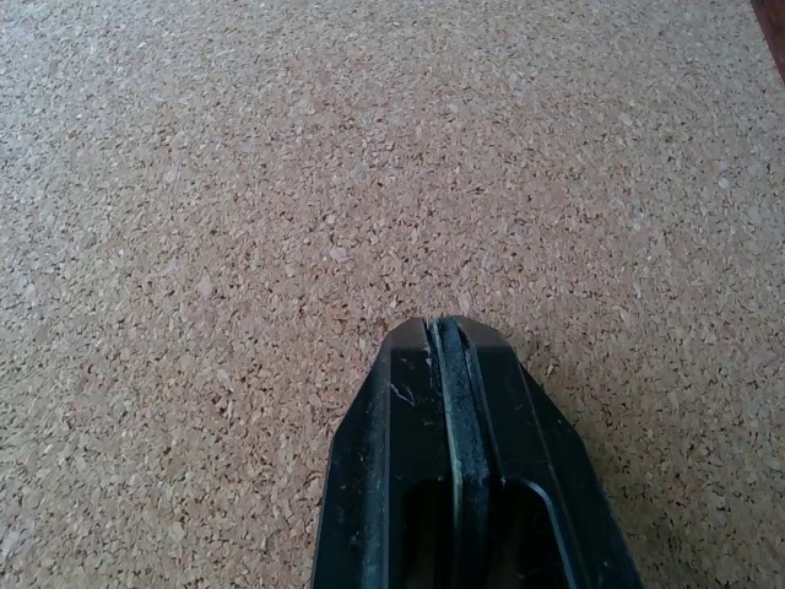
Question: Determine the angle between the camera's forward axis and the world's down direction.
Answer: about 26°

